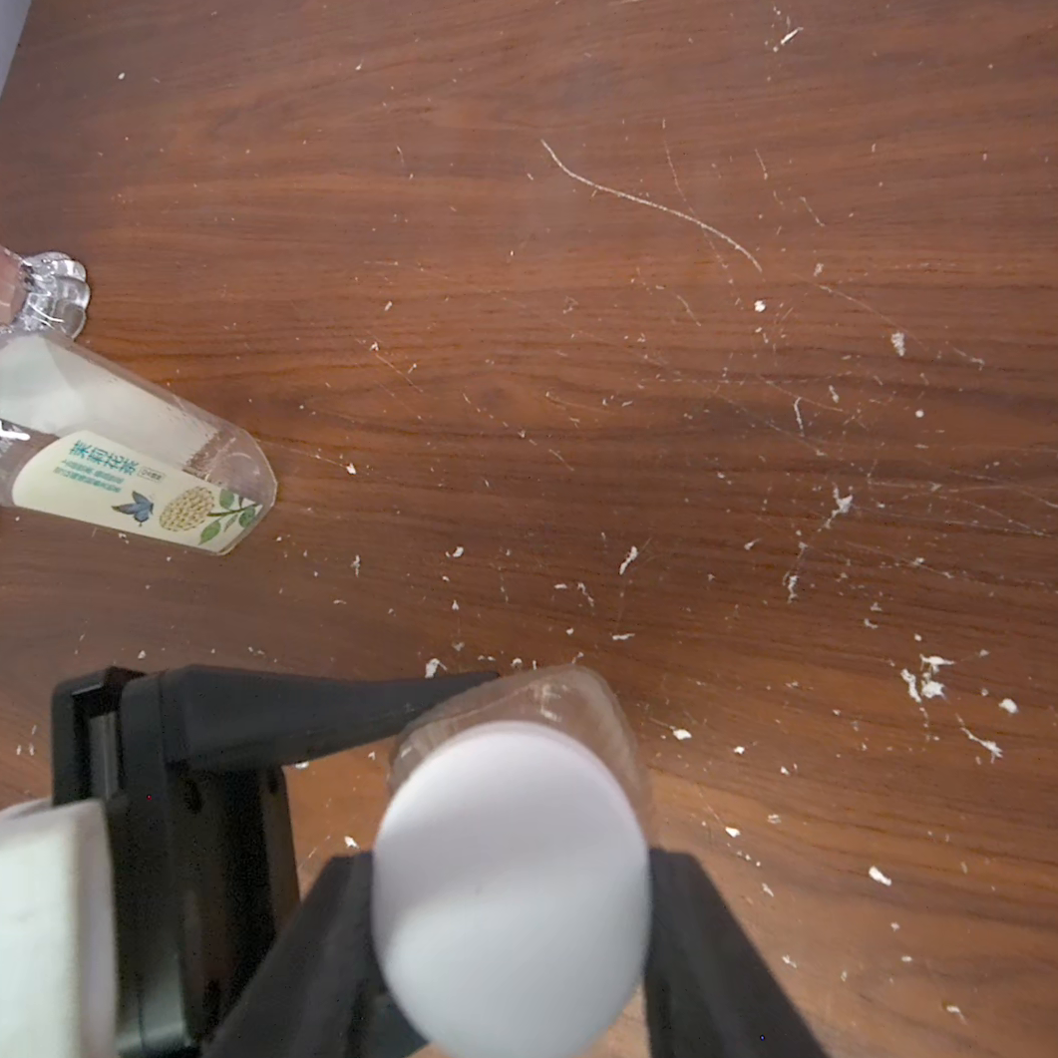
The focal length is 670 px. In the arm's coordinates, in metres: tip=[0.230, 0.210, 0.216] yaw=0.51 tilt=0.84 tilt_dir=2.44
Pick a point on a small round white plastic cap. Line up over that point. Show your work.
Small round white plastic cap: at (512, 849)
Spot straight below the gripper: (485, 892)
Error right in the picture ~ 0.006 m
Error up in the picture ~ 0.007 m
Picture right, in the arm's axes = (cos(yaw), sin(yaw)) = (cos(0.51), sin(0.51)) = (0.873, 0.488)
Picture up, in the arm's axes = (-sin(yaw), cos(yaw)) = (-0.488, 0.873)
Move = error right * picture right + error up * picture up = 0.006 * (0.873, 0.488) + 0.007 * (-0.488, 0.873) = (0.002, 0.009) m
New position = tip + move = (0.230, 0.210) + (0.002, 0.009) = (0.232, 0.219) m
Distance to move = sqrt(0.002**2 + 0.009**2) = 0.009 m
Lined up before the move (within 0.02 m)? 0.009 < 0.02, so yes
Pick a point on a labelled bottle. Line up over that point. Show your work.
Labelled bottle: at (73, 442)
Spot straight below the gripper: (485, 892)
Error right in the picture ~ -0.215 m
Error up in the picture ~ 0.128 m
Picture right, in the arm's axes = (cos(yaw), sin(yaw)) = (cos(0.51), sin(0.51)) = (0.873, 0.488)
Picture up, in the arm's axes = (-sin(yaw), cos(yaw)) = (-0.488, 0.873)
Move = error right * picture right + error up * picture up = -0.215 * (0.873, 0.488) + 0.128 * (-0.488, 0.873) = (-0.250, 0.007) m
New position = tip + move = (0.230, 0.210) + (-0.250, 0.007) = (-0.020, 0.217) m
Distance to move = sqrt((-0.250)**2 + 0.007**2) = 0.250 m
Lined up before the move (within 0.02 m)? 0.250 >= 0.02, so no
